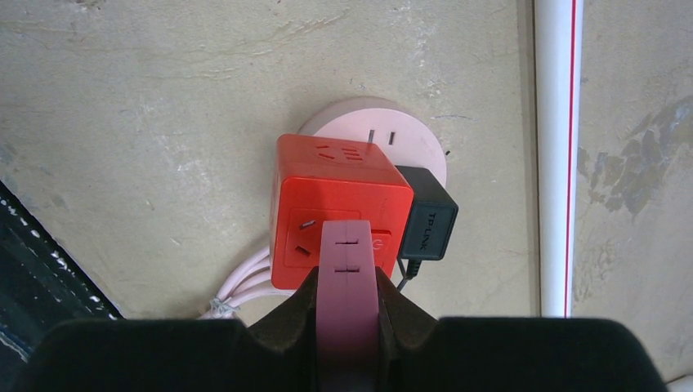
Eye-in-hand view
What depth would a depth sensor at the camera report for the spot at pixel (91,117)?
[A] 19.5 cm
[B] 13.5 cm
[C] 9.4 cm
[D] 28.1 cm

[A] 19.5 cm

Estimate depth: the spot at pixel (88,51).
[A] 9.2 cm
[B] 18.1 cm

[B] 18.1 cm

For this image, determine the depth of the spot at pixel (488,33).
[A] 22.1 cm
[B] 11.0 cm

[A] 22.1 cm

Note to self: check how much farther the spot at pixel (188,193) is from the camera than the spot at pixel (182,371).
[A] 7.7 cm
[B] 12.3 cm
[C] 19.6 cm

[C] 19.6 cm

the spot at pixel (283,248) or the spot at pixel (628,172) nearer to camera
[A] the spot at pixel (628,172)
[B] the spot at pixel (283,248)

[B] the spot at pixel (283,248)

For the log: distance between the spot at pixel (182,371) and the spot at pixel (91,117)?
[A] 11.0 cm
[B] 21.8 cm

[B] 21.8 cm

